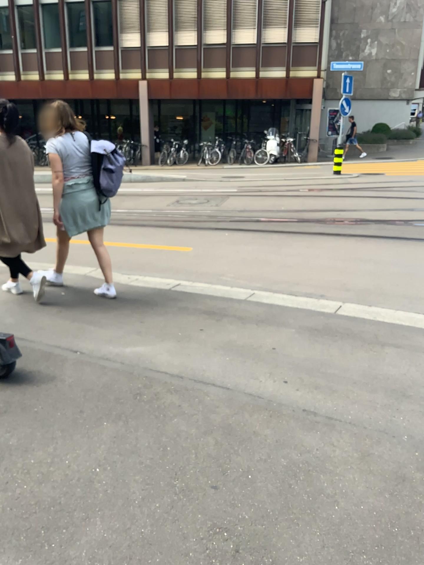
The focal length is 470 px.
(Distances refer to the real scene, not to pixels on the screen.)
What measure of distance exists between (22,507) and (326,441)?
1356 millimetres

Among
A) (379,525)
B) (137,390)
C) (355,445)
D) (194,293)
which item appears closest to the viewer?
(379,525)

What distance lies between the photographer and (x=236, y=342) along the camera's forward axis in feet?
11.0

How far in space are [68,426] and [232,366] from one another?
3.48ft

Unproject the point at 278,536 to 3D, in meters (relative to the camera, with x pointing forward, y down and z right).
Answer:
(1.74, 0.95, 0.25)

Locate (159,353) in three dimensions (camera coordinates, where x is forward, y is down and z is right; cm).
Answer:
(318, 51, -35)

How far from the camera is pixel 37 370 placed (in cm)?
293

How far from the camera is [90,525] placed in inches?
70.4

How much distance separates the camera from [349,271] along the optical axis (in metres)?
4.76

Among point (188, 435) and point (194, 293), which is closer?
point (188, 435)

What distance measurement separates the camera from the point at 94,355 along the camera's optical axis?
10.3 ft

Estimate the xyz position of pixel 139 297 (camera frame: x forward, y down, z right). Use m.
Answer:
(4.27, 0.20, -0.65)

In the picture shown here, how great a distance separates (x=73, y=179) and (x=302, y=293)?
2252mm

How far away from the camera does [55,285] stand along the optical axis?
4.52 meters

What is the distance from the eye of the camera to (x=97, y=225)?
4133 millimetres

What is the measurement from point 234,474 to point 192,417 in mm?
472

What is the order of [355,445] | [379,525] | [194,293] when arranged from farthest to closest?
[194,293] > [355,445] > [379,525]

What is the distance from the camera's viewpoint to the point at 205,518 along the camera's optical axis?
5.98ft

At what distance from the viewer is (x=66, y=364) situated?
3.02 meters

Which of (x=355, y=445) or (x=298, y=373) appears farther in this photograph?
(x=298, y=373)

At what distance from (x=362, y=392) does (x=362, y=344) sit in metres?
0.69

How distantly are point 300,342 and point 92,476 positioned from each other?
5.83ft

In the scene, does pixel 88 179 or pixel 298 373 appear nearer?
pixel 298 373
